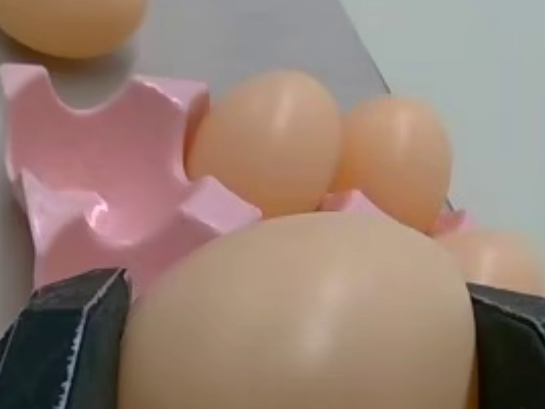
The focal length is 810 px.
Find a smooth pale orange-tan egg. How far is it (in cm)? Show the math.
Position in the image: (299, 357)
Opposite edges: (120, 383), (468, 383)
Size in the image = 468 − 120 = 348 px
Real size ≈ 3.7 cm
Depth = focal length × real size / size in the image = 810 × 3.7 / 348 = 8.6 cm
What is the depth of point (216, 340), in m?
0.084
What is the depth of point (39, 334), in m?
0.078
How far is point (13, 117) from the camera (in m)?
0.195
